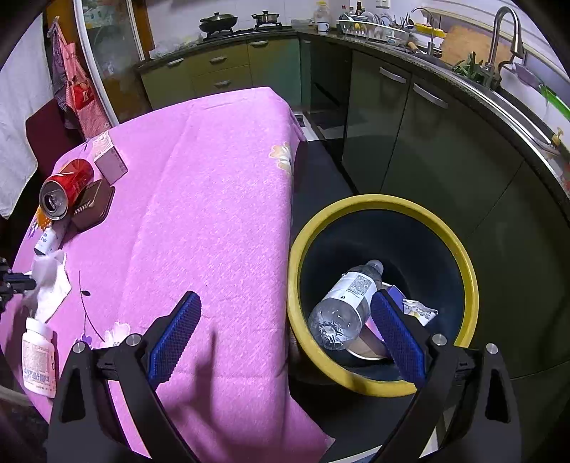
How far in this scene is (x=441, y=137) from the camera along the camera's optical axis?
42.2 centimetres

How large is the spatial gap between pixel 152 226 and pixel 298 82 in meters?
1.817

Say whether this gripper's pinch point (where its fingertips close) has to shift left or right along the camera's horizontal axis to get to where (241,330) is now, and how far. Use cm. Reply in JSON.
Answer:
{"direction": "left", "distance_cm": 3.0}

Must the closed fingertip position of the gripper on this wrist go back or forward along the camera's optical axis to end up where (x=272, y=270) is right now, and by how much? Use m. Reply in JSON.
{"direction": "forward", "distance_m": 0.036}

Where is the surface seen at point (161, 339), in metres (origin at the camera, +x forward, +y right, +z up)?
(0.069, -0.047, -0.040)

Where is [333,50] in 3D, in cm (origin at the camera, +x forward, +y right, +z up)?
(79.7, 26.3, 93.8)

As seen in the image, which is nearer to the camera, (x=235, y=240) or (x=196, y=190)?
(x=235, y=240)

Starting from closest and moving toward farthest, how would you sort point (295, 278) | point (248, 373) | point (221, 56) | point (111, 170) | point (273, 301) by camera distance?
point (248, 373) → point (273, 301) → point (295, 278) → point (111, 170) → point (221, 56)

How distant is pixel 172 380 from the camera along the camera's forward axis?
11.8 centimetres

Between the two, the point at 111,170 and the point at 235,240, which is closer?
the point at 235,240

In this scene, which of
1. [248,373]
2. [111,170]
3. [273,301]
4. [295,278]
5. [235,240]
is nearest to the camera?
[248,373]

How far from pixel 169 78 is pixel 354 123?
4.751 ft

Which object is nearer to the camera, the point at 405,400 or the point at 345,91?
the point at 405,400

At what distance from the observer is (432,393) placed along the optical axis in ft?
0.130

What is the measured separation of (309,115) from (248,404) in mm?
1824

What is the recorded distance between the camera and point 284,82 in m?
1.473

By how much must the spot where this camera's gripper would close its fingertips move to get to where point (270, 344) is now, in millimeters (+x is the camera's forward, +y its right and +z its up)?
(5, -9, -37)

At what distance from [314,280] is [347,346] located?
92mm

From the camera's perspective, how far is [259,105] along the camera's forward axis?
308mm

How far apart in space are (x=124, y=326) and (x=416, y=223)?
0.349 meters

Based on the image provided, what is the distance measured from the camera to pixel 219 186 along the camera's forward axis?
0.221 meters

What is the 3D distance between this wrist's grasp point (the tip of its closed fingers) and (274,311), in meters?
0.026

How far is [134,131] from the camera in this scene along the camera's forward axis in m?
0.322

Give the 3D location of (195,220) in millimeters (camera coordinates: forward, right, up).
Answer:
(197, -82, 13)

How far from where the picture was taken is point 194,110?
0.322 meters

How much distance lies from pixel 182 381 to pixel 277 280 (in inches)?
4.20

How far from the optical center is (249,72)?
4.434 feet
